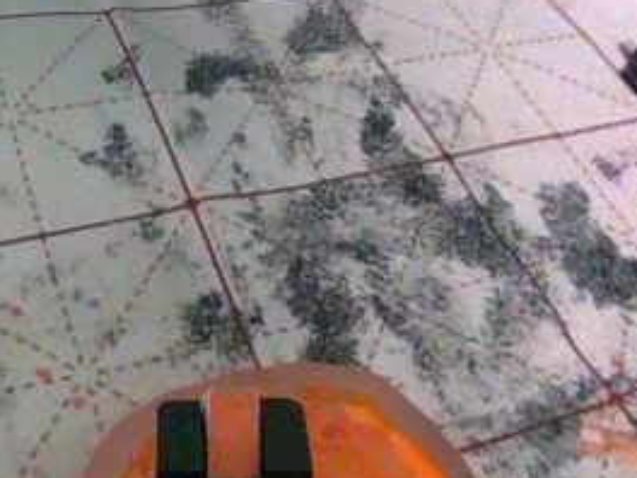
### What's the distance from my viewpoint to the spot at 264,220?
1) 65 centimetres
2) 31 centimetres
2

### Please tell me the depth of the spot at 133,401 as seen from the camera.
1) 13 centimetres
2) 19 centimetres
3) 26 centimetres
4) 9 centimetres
3

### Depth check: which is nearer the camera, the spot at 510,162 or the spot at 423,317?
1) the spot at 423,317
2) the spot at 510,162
1

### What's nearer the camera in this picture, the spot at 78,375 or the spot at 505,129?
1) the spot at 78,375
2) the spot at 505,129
1

